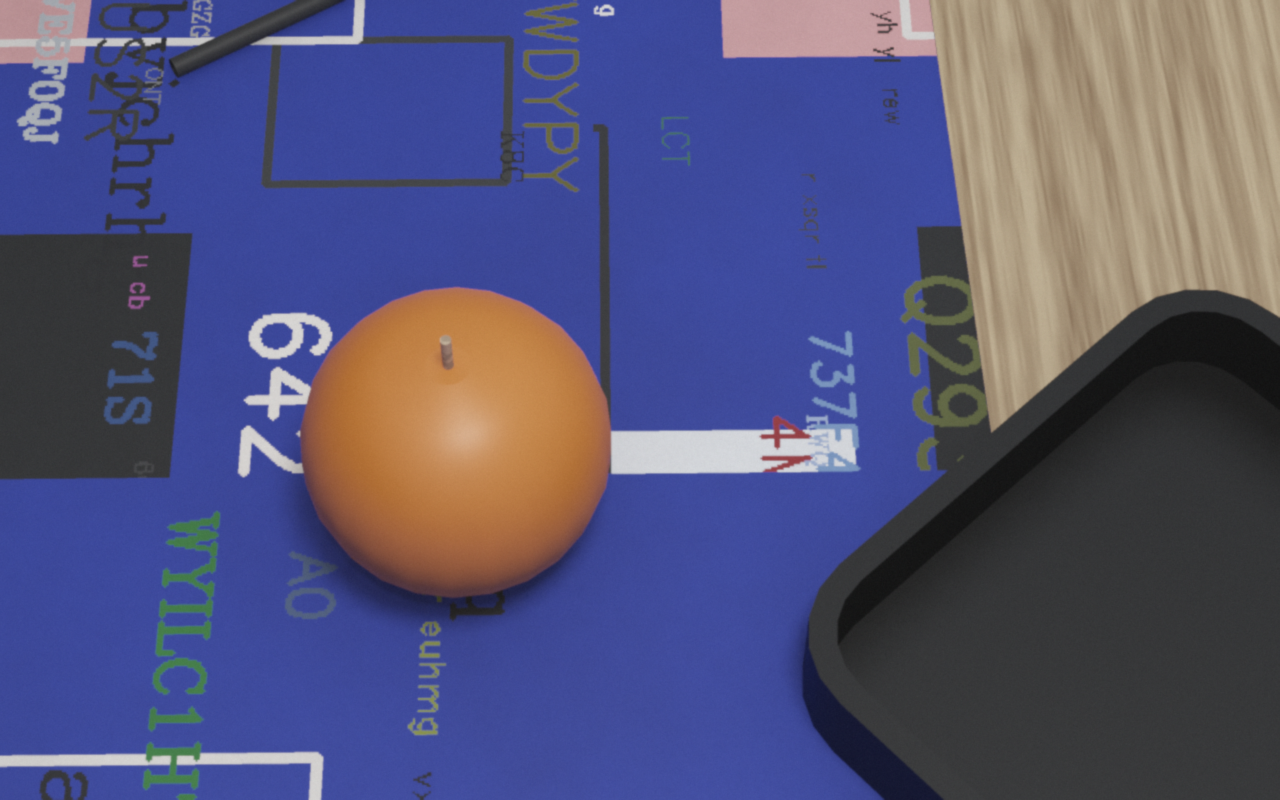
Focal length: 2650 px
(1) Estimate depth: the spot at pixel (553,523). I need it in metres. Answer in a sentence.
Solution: Looking through the camera, the spot at pixel (553,523) is about 0.591m away.
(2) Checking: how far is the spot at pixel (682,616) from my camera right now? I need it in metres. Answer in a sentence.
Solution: The distance between the camera and the spot at pixel (682,616) comes out to 0.625m.
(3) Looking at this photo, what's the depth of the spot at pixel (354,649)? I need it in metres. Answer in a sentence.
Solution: The spot at pixel (354,649) sits 0.620m from the camera.
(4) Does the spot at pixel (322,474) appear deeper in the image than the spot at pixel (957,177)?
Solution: no
